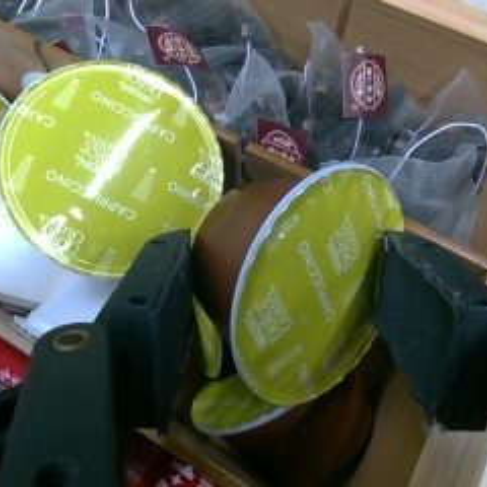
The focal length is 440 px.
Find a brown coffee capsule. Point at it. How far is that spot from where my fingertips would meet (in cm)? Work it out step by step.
Where the fingertips would meet: pixel (287, 272), depth ~ 11.4 cm
Brown coffee capsule: pixel (307, 279), depth ~ 8.5 cm
Forward = object depth - fingertip depth = 8.5 - 11.4 = -2.9 cm
Right of the fingertips ~ 0.1 cm
Down from the fingertips ~ -0.1 cm
Distance = sqrt(forward**2 + right**2 + down**2) = sqrt((-2.9)**2 + 0.1**2 + (-0.1)**2) = 2.9 cm
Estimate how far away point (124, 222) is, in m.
0.107
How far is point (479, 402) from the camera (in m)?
0.069
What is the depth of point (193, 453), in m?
0.089
